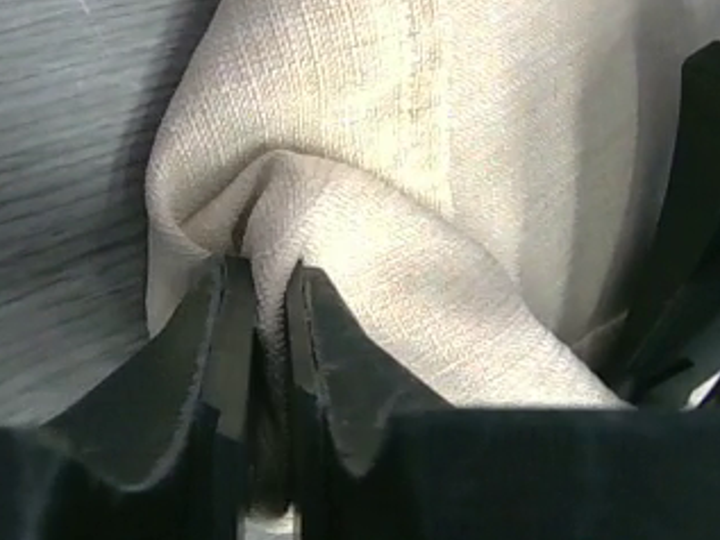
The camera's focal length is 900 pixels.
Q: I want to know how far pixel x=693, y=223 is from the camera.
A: around 0.216 m
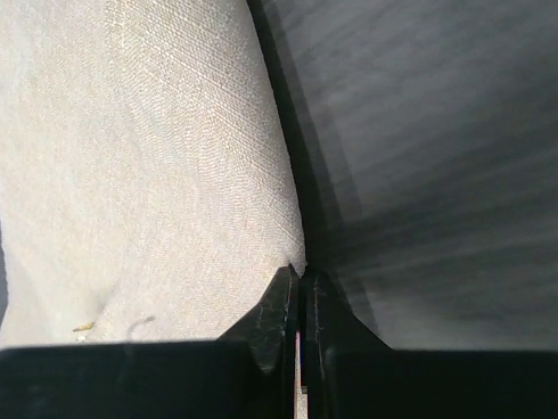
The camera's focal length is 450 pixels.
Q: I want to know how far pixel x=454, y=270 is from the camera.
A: around 0.125 m
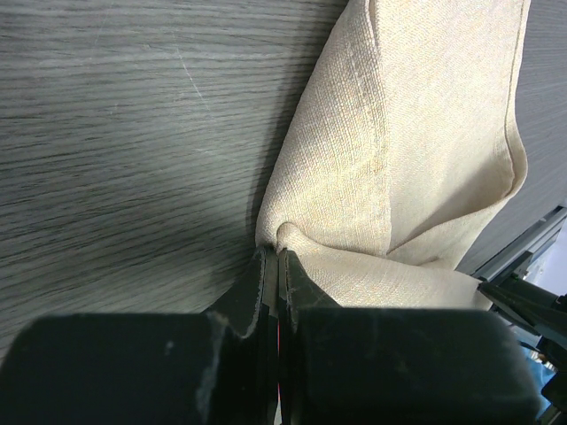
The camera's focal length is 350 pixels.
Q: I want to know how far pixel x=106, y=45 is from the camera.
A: around 0.088 m
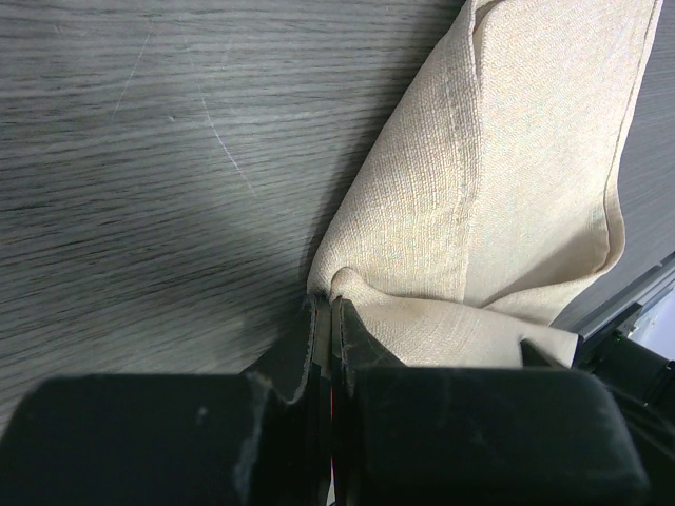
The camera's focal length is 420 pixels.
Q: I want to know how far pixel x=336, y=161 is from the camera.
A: around 0.131 m
